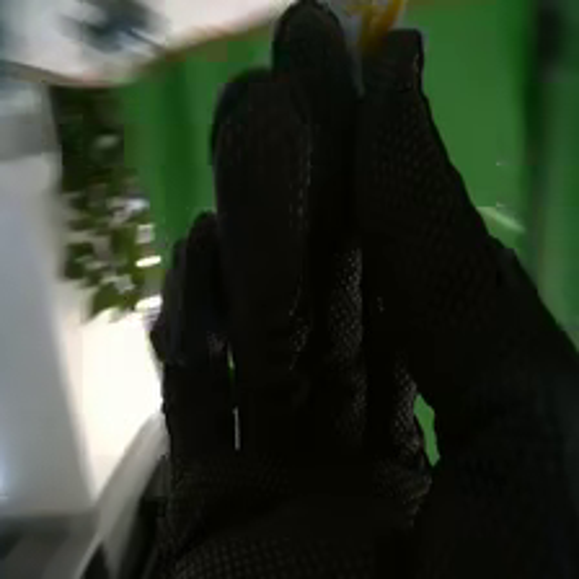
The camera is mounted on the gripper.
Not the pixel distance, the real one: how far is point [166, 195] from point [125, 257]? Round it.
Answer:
163 cm.
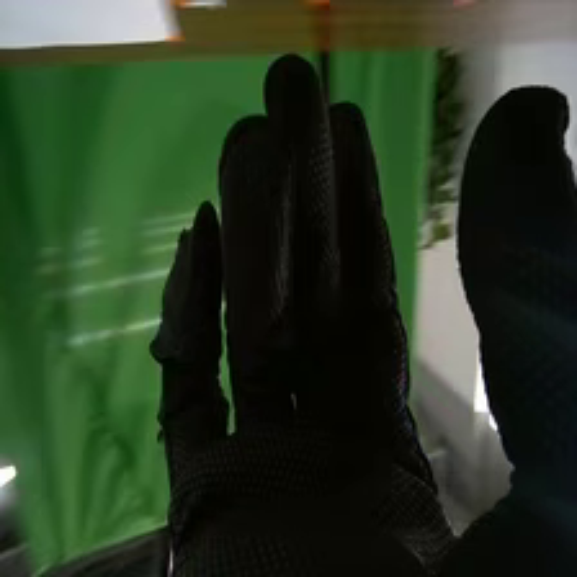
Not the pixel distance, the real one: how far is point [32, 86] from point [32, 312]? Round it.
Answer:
45 cm.
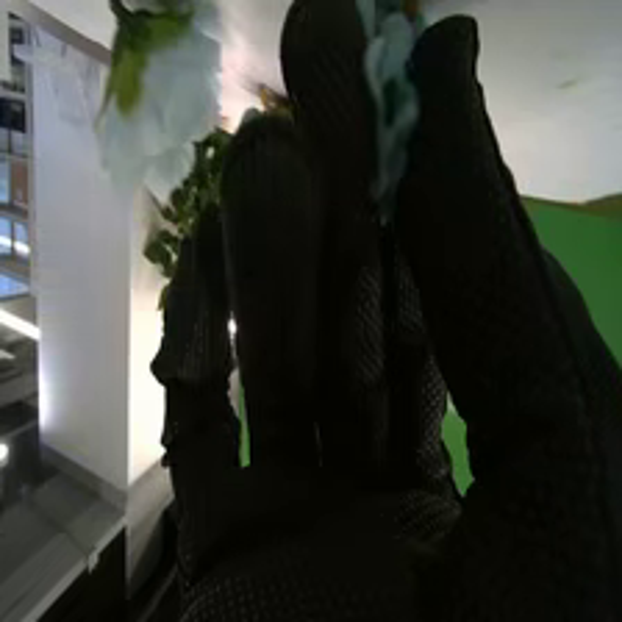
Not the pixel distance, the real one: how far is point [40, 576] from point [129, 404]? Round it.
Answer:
89 cm.
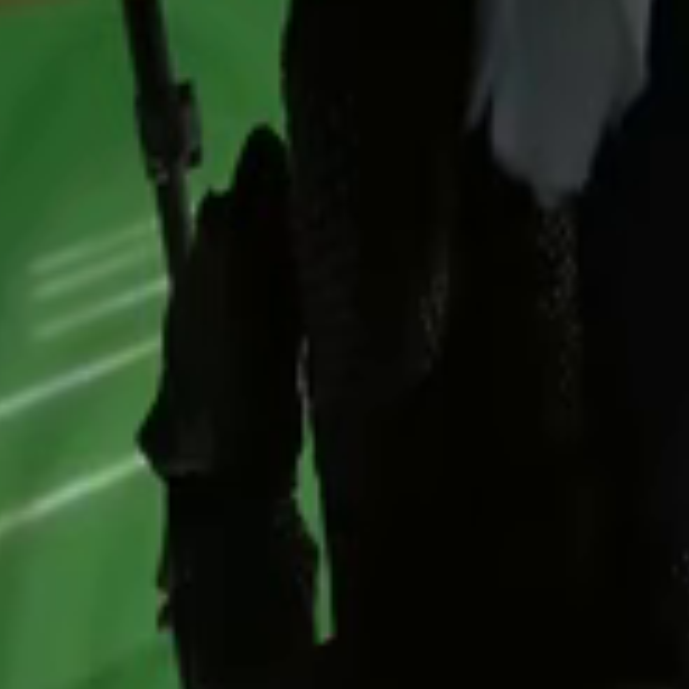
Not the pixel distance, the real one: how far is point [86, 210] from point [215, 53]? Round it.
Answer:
29 cm.
